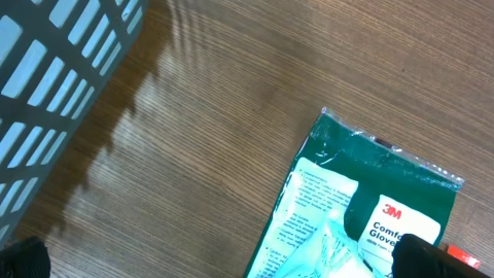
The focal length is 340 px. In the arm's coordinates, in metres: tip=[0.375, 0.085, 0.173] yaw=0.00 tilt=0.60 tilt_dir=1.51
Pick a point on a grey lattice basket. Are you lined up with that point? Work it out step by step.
Grey lattice basket: pixel (18, 22)
Where the gripper would land if it went straight down: (213, 208)
Offset right in the picture ~ -0.074 m
Offset up in the picture ~ 0.077 m
Picture right, in the arm's axes = (cos(yaw), sin(yaw)) = (cos(0.00), sin(0.00)) = (1.000, 0.000)
Picture up, in the arm's axes = (-sin(yaw), cos(yaw)) = (0.000, 1.000)
Move = offset right * picture right + offset up * picture up = -0.074 * (1.000, 0.000) + 0.077 * (0.000, 1.000) = (-0.074, 0.077) m
Goal = tip + move = (0.375, 0.085) + (-0.074, 0.077) = (0.301, 0.162) m
Distance to move = sqrt((-0.074)**2 + 0.077**2) = 0.107 m
Lined up (within 0.02 m)? 0.107 >= 0.02, so no
